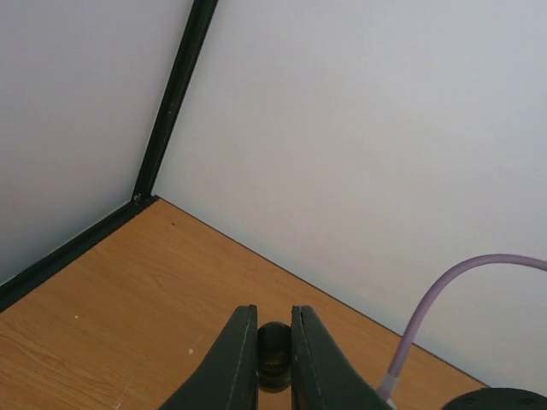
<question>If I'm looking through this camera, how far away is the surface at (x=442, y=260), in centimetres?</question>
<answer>66.6 centimetres</answer>
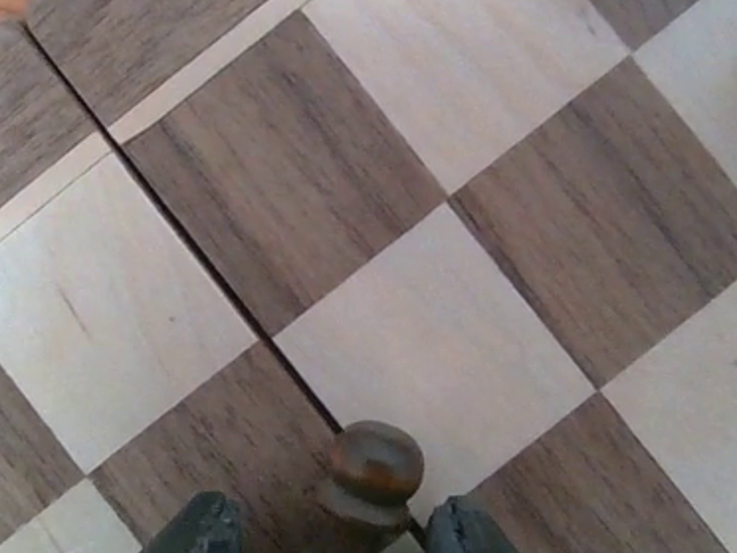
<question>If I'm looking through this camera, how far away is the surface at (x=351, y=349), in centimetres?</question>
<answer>9.9 centimetres</answer>
